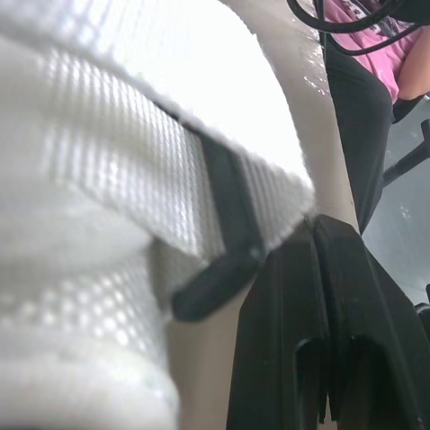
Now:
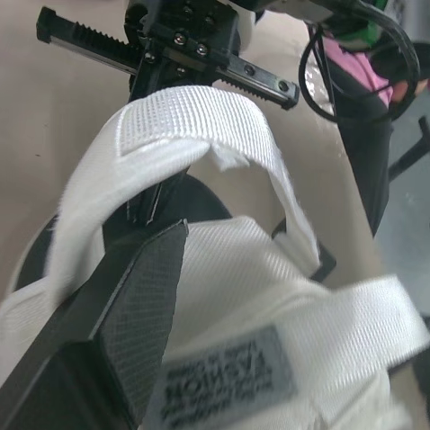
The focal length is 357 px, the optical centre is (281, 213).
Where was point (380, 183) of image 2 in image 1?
[374, 177]
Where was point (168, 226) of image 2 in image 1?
on the gripper
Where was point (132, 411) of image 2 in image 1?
on the gripper
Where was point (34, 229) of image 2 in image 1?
out of view
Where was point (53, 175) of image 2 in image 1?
out of view
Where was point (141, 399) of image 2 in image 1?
on the gripper
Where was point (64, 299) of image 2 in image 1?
on the gripper
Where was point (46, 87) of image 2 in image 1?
out of view
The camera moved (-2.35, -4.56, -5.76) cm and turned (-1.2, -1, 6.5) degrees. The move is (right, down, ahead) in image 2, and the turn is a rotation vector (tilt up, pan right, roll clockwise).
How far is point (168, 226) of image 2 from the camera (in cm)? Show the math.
Match in image 1: it moves with the camera, so can't triangulate
Depth by eye ≈ 9.1 cm
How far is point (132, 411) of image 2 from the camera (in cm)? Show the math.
Match in image 1: it moves with the camera, so can't triangulate
Depth by eye ≈ 6.4 cm
